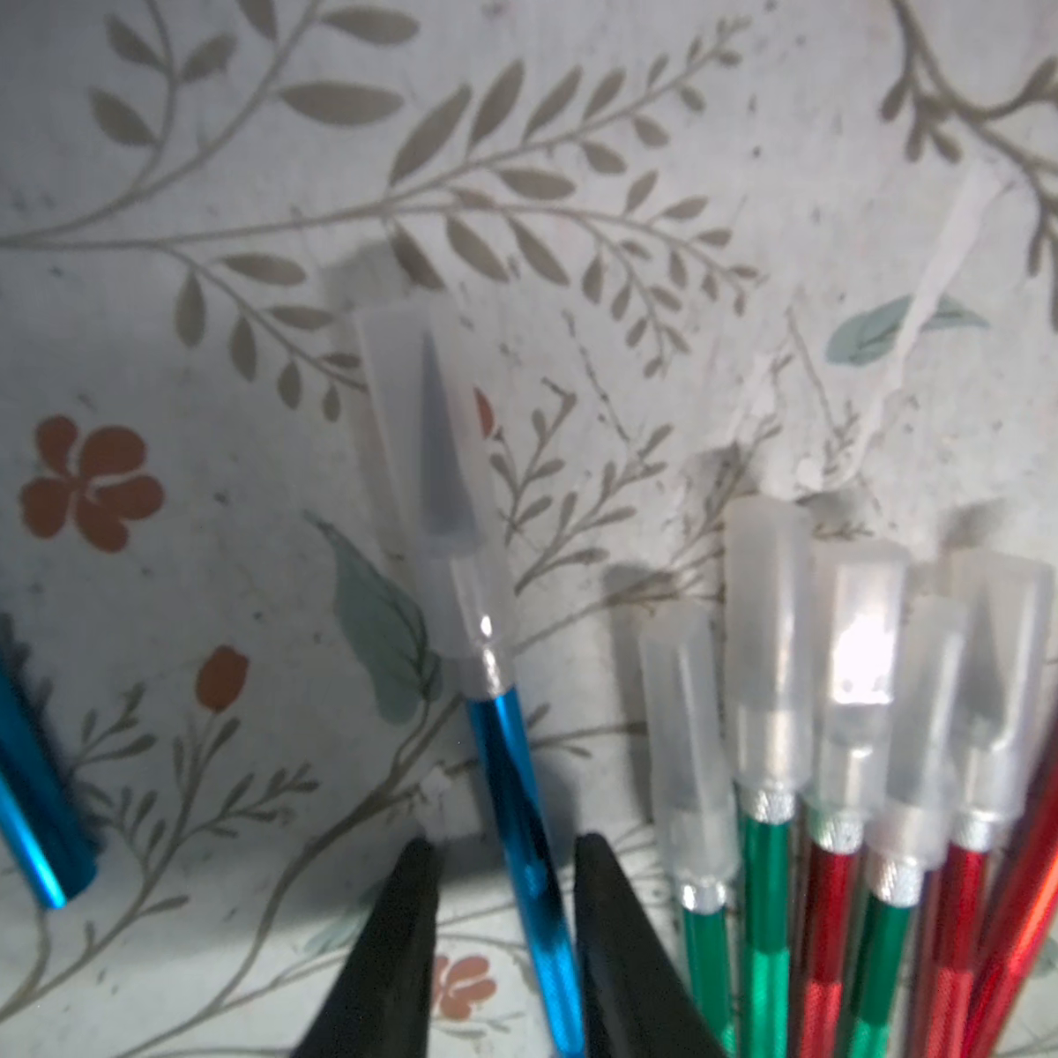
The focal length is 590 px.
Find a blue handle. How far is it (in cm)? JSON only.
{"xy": [497, 721], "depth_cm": 8.4}
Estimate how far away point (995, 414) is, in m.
0.088
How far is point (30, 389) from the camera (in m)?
0.070
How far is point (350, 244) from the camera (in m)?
0.071
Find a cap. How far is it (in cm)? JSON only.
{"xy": [768, 523], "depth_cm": 8.3}
